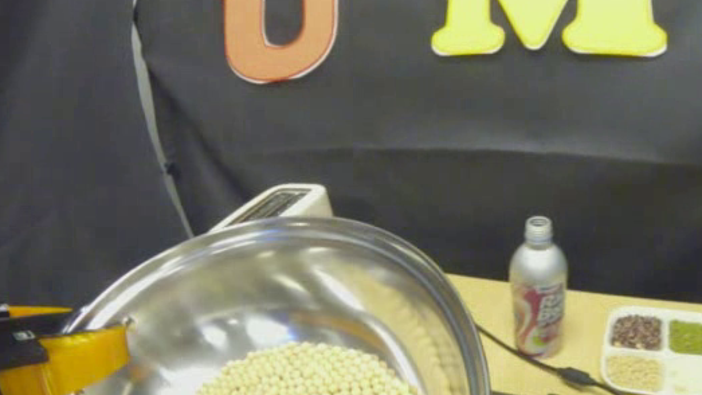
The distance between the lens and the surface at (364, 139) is 774 millimeters.
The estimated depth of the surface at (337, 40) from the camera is 729 millimeters.
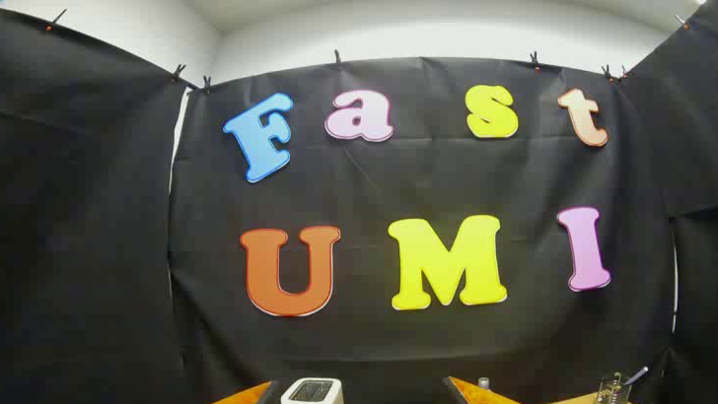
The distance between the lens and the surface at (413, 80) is 1069 millimeters.
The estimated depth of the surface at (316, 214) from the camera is 947 millimeters.
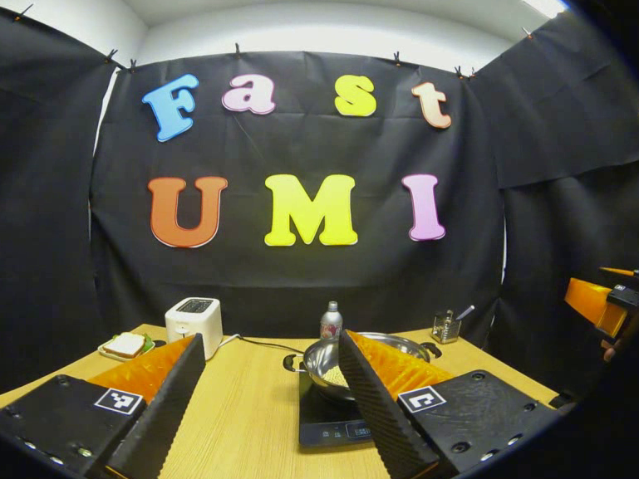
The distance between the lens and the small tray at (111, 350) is 476 millimeters.
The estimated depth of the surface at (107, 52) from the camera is 675 millimeters.
